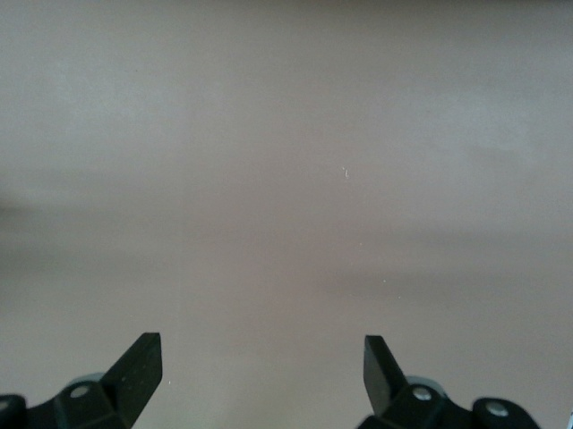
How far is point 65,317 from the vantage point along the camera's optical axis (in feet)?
1.967

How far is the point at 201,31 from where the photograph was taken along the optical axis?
52.1 cm

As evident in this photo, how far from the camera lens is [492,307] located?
2.007 feet

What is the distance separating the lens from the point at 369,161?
1.843ft

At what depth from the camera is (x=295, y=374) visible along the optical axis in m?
0.628

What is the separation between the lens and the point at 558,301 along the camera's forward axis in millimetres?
612

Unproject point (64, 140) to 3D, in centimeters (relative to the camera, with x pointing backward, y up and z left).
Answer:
(-54.5, 12.0, 35.6)

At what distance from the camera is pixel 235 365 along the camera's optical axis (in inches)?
24.52

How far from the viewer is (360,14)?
521 millimetres

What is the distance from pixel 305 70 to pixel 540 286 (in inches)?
21.69

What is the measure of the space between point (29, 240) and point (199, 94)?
14.82 inches

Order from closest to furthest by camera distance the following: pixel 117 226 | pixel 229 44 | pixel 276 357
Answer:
1. pixel 229 44
2. pixel 117 226
3. pixel 276 357

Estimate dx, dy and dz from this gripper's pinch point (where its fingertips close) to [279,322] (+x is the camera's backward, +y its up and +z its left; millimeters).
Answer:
(-446, -128, 5)

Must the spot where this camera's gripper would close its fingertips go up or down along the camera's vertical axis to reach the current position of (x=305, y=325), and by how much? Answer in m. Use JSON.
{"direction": "down", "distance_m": 0.135}

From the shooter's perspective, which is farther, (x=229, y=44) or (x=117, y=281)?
(x=117, y=281)

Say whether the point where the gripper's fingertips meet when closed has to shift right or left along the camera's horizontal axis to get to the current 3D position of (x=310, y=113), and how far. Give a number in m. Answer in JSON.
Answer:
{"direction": "right", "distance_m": 0.045}

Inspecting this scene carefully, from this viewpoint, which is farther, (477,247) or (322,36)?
(477,247)

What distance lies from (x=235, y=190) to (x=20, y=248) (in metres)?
0.377

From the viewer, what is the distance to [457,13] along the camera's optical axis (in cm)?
52.3

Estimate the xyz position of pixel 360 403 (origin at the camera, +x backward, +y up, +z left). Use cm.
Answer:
(-64.1, -35.1, -13.3)

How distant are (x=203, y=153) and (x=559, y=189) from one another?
1.944 feet

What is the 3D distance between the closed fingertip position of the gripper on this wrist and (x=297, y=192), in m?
0.417

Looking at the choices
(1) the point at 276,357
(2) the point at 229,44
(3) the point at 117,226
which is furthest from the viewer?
(1) the point at 276,357

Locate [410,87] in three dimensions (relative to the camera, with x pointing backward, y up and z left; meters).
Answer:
(-0.542, 0.203, -0.191)

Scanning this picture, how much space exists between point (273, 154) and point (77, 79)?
32.3 centimetres

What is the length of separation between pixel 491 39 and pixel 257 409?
0.744 m
